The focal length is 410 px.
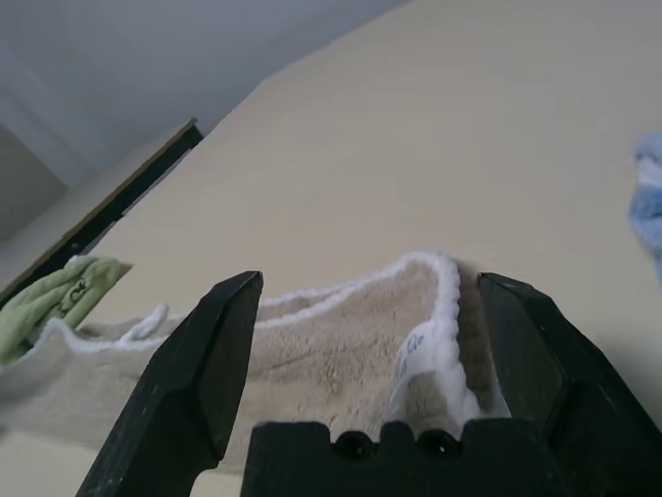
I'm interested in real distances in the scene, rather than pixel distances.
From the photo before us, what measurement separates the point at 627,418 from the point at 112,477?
0.274 ft

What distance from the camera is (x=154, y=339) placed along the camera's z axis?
30.5 cm

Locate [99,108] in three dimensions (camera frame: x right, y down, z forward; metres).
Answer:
(-0.959, -0.599, 1.723)

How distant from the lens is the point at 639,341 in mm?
146

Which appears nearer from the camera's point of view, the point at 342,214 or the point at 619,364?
the point at 619,364

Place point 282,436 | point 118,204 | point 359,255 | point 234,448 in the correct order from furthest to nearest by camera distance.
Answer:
point 118,204, point 359,255, point 234,448, point 282,436

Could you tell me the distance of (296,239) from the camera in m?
0.350

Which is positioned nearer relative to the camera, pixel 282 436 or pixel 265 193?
pixel 282 436

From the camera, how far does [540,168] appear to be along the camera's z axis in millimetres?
247

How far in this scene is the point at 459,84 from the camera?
413 millimetres

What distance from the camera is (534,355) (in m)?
0.089

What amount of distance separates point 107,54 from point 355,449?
1.823m

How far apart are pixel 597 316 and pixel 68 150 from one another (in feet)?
7.736

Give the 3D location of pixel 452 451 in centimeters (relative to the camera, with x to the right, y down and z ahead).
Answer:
(2.0, 3.1, 6.3)

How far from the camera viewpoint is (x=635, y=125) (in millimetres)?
231

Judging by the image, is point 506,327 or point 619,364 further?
point 619,364

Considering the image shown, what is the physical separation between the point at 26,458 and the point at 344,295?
0.951 ft

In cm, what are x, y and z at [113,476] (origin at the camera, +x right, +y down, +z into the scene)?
(-3.3, 3.5, 6.3)

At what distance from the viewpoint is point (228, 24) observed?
1.236 meters

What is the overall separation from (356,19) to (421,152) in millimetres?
879

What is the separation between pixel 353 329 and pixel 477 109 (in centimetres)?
24.2

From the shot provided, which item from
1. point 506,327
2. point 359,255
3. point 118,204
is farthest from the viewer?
point 118,204

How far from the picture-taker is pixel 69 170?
6.918ft
